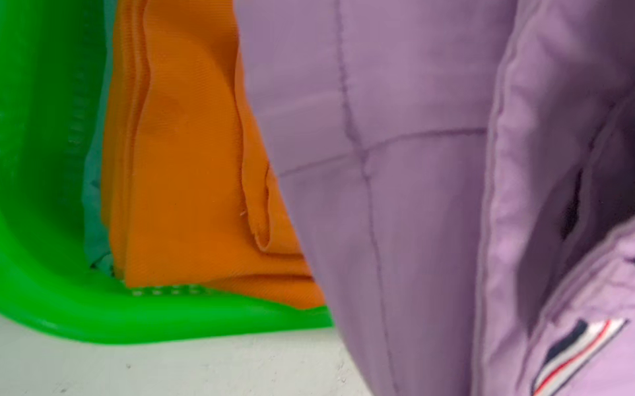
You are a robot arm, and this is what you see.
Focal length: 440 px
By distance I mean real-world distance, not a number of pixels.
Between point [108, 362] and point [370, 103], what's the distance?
26.7 cm
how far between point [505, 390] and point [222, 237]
19.1 cm
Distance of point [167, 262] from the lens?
23.0 cm
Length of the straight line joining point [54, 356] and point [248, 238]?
12.1 cm
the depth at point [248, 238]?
25.0 cm
